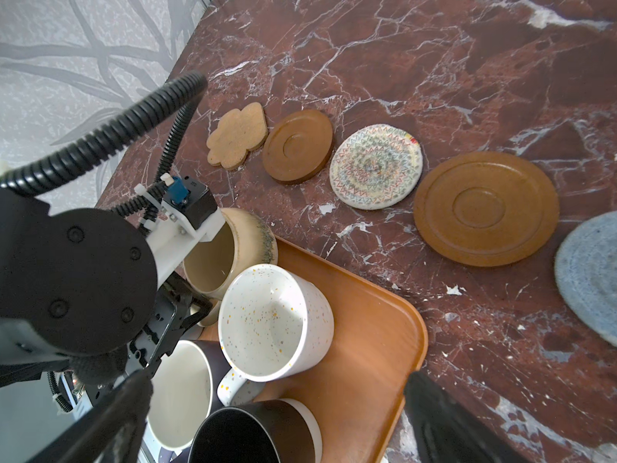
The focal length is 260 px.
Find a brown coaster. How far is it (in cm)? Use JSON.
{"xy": [485, 198], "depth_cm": 25.0}
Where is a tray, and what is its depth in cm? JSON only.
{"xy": [351, 388], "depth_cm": 25.8}
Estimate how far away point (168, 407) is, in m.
0.272
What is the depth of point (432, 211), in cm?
26.6
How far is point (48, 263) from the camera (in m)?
0.095
